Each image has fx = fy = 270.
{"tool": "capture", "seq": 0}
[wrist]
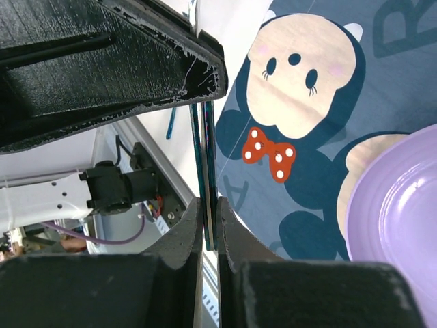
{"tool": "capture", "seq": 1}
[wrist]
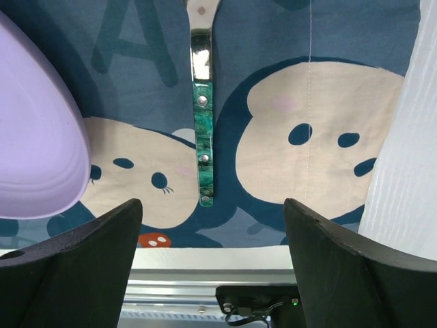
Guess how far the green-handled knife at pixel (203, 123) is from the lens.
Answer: Looks like 173 mm.
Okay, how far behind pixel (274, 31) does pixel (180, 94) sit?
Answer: Depth difference is 30 mm.
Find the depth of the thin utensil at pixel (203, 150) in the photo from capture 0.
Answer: Roughly 117 mm from the viewpoint.
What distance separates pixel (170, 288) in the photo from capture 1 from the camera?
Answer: It's roughly 365 mm from the lens.
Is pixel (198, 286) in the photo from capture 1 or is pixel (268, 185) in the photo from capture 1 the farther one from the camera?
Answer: I'd go with pixel (198, 286) in the photo from capture 1.
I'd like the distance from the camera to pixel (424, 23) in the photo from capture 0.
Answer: Around 207 mm.
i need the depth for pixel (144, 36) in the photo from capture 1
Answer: Roughly 145 mm from the viewpoint.
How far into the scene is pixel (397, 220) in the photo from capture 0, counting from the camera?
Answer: 237 mm from the camera.
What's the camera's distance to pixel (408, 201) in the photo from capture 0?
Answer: Close to 228 mm.
